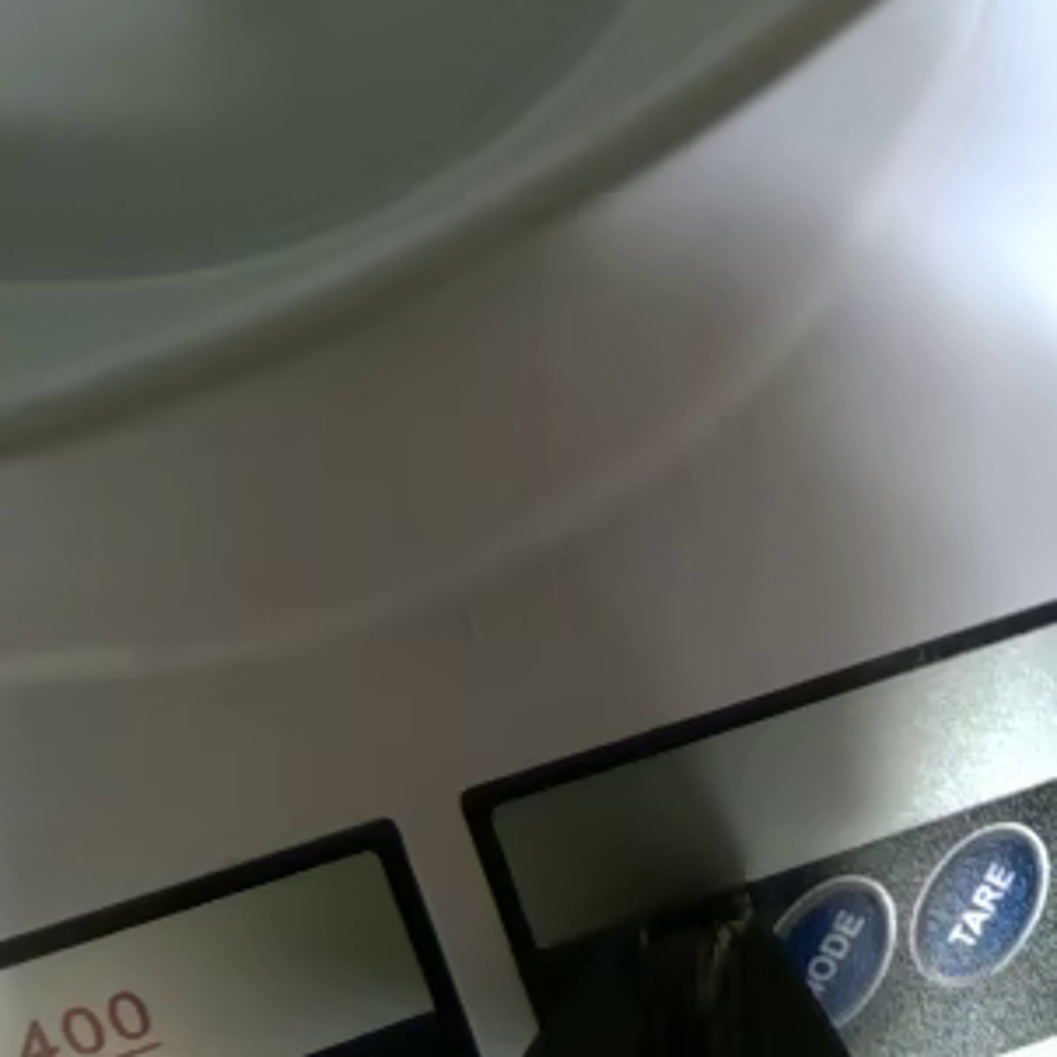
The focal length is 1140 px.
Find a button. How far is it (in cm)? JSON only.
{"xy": [981, 901], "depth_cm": 9.9}
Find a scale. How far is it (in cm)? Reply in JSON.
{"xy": [663, 582], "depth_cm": 9.1}
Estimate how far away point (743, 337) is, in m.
0.090
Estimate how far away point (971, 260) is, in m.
0.093
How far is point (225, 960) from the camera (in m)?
0.090
